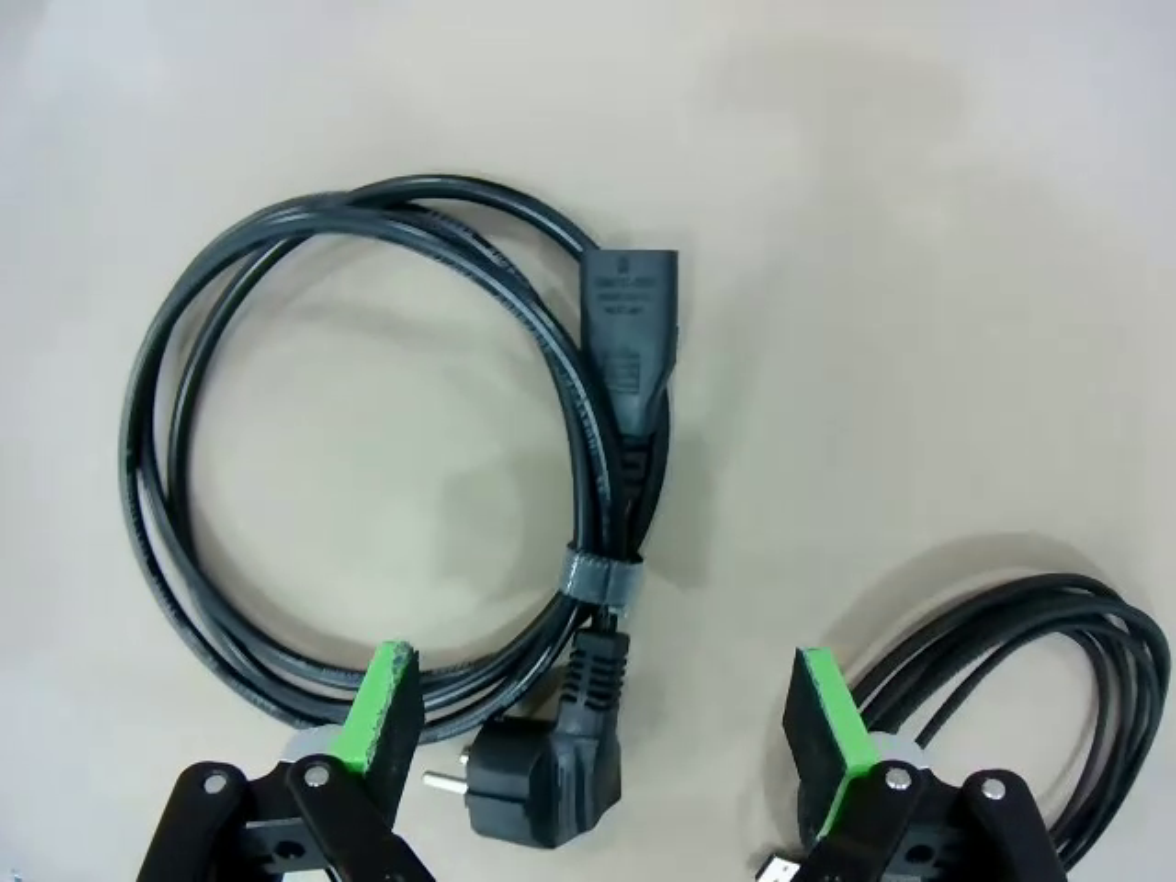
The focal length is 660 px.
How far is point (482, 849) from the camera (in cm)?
19.9
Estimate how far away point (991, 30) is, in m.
0.149
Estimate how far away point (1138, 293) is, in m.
0.159
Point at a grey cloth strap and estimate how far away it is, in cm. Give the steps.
Position in the image: (598, 579)
Opposite edges: (564, 575), (636, 588)
Size in the image = sqrt((636 - 564)^2 + (588 - 575)^2) = 73 px
True size: about 1.8 cm
Distance from the camera = focal length * true size / size in the image = 660 * 1.8 / 73 = 16.3 cm
